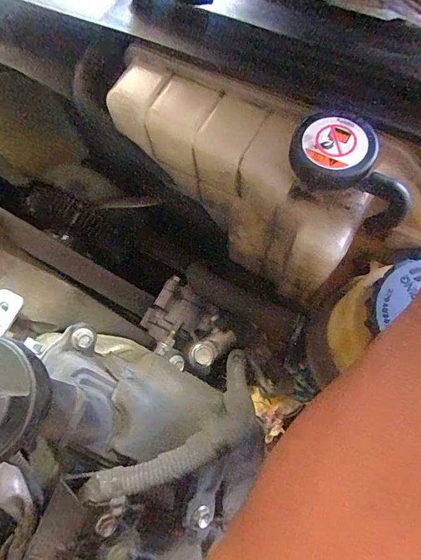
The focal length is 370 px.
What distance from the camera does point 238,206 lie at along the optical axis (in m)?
0.302

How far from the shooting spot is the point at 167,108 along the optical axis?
0.267m

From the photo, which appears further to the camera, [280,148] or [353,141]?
[280,148]

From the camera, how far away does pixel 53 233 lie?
0.532 m

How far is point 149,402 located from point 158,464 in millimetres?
46

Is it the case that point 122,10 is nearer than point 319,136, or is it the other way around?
point 319,136

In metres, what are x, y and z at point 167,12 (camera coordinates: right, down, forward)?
(-0.034, -0.208, 0.289)

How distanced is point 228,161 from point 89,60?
0.495 feet

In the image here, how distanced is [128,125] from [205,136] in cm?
6.6

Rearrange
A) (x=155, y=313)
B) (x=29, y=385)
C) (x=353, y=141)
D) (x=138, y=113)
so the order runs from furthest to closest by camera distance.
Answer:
1. (x=155, y=313)
2. (x=138, y=113)
3. (x=353, y=141)
4. (x=29, y=385)

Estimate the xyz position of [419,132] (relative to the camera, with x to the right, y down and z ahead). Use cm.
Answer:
(14.9, -10.5, 26.4)

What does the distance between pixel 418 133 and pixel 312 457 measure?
0.232 meters

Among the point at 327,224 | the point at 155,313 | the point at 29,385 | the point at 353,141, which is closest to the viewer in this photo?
the point at 29,385

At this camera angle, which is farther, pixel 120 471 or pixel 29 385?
pixel 120 471

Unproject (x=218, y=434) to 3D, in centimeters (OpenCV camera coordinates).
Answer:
(0.5, 9.5, 22.9)

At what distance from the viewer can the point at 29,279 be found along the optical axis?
299mm

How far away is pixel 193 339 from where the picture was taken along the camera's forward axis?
0.390 metres

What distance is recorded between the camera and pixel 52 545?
21.6 cm

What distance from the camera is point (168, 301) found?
0.400m

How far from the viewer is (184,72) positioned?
275mm

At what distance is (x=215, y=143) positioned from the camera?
25.7cm

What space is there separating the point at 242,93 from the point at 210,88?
0.077 feet

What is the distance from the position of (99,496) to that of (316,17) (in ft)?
1.297
